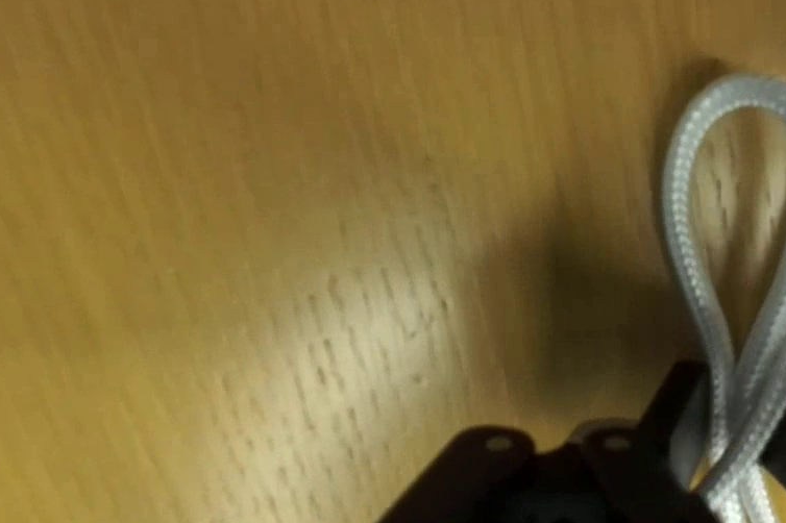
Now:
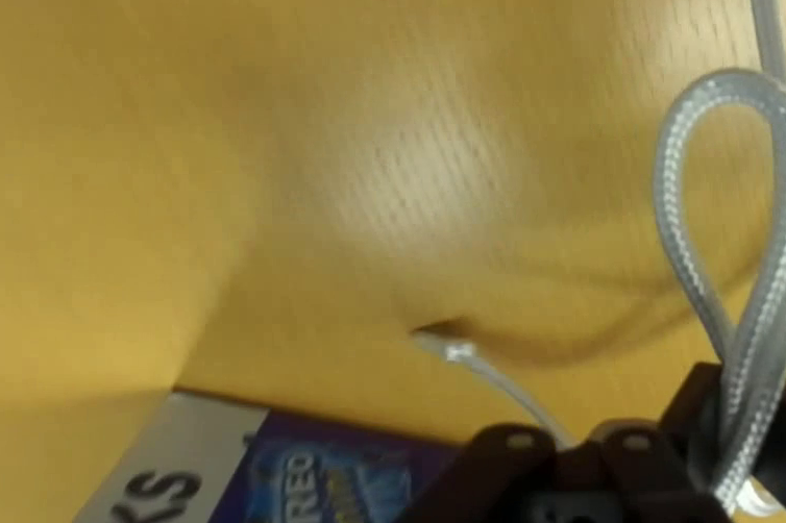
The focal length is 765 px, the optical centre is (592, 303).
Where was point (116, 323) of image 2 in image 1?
out of view
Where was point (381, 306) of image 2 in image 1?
out of view
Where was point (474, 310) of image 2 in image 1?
out of view
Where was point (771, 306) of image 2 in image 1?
moved
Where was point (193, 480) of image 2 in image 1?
out of view
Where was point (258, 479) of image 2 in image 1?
out of view
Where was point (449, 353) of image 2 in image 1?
out of view
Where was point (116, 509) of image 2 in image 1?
out of view
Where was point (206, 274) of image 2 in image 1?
out of view
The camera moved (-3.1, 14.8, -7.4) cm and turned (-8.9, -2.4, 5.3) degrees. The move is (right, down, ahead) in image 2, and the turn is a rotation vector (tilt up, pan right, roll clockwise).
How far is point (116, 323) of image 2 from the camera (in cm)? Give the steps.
In image 1: out of view, so can't triangulate
Estimated depth ≈ 30.0 cm
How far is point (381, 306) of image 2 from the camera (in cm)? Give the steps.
In image 1: out of view, so can't triangulate
Estimated depth ≈ 30.5 cm
